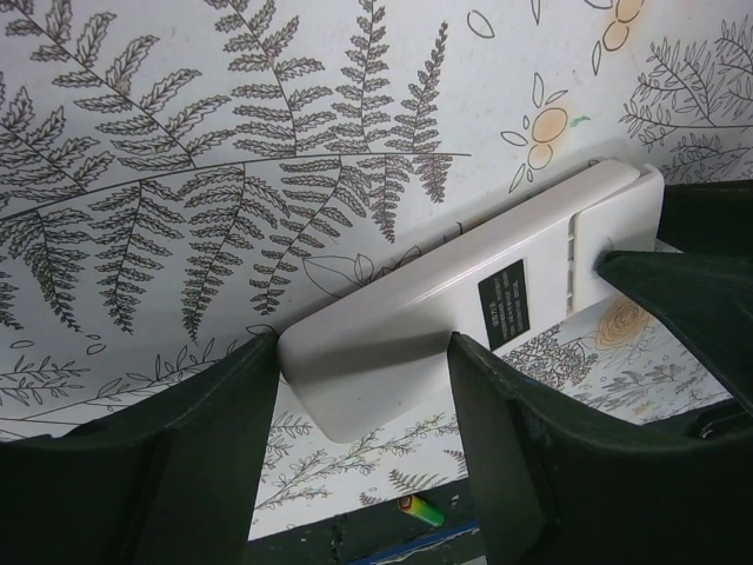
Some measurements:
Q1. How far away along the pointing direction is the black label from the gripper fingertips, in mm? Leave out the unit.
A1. 12

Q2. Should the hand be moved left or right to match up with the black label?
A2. right

